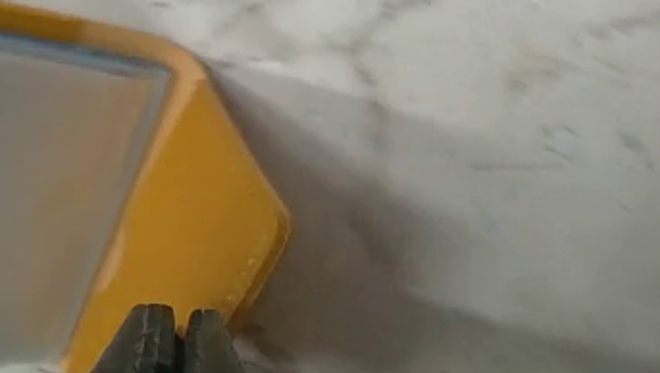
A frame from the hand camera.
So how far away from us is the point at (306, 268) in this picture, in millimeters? 195 mm.
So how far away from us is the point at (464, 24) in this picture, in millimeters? 170 mm.
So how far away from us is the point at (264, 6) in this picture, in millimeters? 188 mm.
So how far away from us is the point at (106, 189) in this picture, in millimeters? 195 mm.
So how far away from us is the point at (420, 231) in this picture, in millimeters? 182 mm.
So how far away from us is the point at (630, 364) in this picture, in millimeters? 169 mm.
